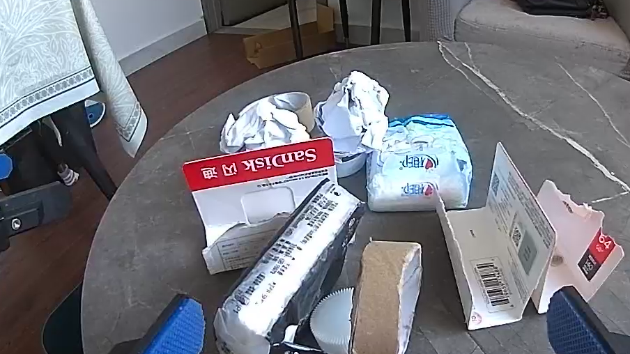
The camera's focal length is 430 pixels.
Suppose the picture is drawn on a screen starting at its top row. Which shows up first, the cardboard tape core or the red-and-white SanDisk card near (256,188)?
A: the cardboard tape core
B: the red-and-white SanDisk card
B

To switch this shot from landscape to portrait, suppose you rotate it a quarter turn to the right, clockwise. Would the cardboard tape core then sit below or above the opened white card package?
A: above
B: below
A

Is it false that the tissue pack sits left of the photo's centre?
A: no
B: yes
B

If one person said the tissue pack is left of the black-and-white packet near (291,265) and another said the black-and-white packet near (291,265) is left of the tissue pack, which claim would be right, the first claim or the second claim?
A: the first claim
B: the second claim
B

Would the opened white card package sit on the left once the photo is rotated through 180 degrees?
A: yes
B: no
A

